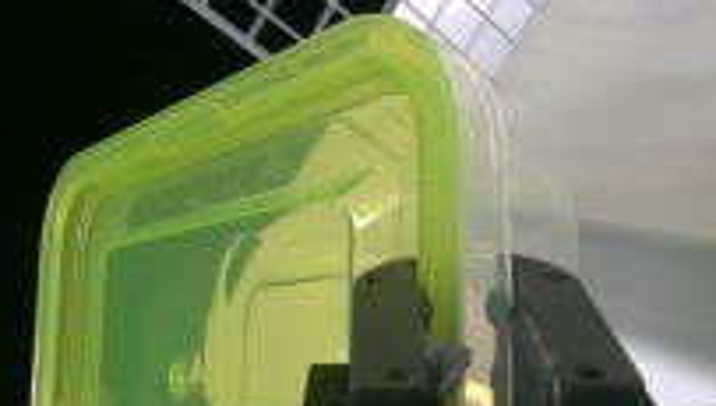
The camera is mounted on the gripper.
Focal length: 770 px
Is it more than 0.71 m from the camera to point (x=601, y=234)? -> Nope
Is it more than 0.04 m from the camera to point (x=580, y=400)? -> Yep
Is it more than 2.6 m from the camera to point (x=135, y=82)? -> Nope
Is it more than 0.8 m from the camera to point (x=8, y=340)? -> Yep
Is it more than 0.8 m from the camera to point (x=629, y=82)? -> Nope
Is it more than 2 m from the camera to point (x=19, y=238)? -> Nope
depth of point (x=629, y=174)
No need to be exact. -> Somewhere near 0.31 m.
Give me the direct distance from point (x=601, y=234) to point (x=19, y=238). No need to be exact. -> It comes to 1.04 m.
